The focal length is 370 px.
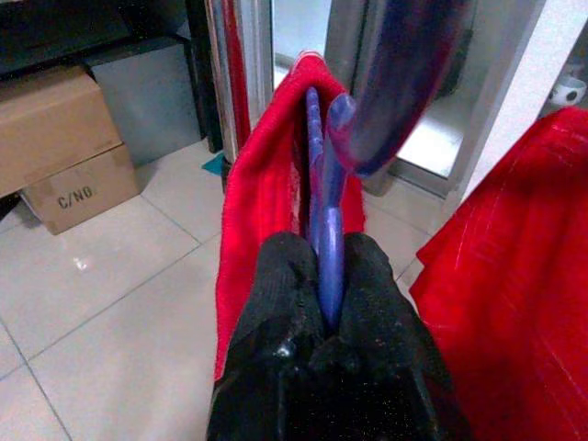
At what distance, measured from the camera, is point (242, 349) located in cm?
6.1

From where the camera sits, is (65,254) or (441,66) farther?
(65,254)

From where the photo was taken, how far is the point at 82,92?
102.2 cm

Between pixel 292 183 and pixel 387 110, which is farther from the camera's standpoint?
pixel 292 183

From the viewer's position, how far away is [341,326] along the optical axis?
0.066 meters

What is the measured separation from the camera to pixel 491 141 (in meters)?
0.700

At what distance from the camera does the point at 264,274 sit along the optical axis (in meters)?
0.073

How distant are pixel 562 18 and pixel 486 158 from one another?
0.256m

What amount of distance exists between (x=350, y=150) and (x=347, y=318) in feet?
0.096

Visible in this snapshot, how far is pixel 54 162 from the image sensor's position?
1.051 meters

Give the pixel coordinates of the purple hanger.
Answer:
(326, 230)

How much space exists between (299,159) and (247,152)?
20 mm

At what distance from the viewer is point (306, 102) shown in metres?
0.134

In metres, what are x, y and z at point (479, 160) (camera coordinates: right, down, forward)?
(0.365, -0.112, 0.740)

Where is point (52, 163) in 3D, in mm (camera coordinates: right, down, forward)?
(-692, -151, 1047)

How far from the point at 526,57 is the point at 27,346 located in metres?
1.222

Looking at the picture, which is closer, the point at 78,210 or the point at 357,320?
the point at 357,320

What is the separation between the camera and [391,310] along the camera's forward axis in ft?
0.213
